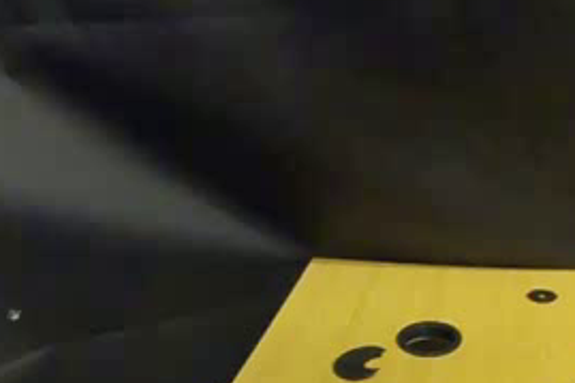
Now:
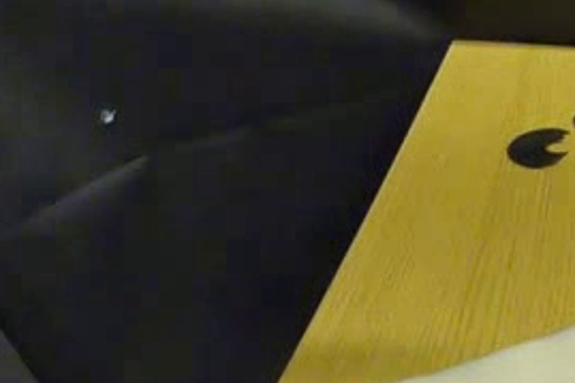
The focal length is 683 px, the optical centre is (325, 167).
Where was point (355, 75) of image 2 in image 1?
[225, 287]
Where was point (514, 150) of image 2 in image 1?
[338, 366]
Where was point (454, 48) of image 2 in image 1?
[310, 266]
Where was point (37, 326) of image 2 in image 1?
out of view
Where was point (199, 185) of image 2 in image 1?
[90, 372]
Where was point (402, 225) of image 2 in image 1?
out of view
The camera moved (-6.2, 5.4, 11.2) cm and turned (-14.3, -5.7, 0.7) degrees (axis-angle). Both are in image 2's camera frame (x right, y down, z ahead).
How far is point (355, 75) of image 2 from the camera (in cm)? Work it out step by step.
In image 1: (225, 287)
Lens distortion: too large to triangulate
Depth ~ 60.0 cm
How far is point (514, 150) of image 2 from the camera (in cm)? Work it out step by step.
In image 1: (338, 366)
Lens distortion: too large to triangulate
Depth ~ 45.5 cm
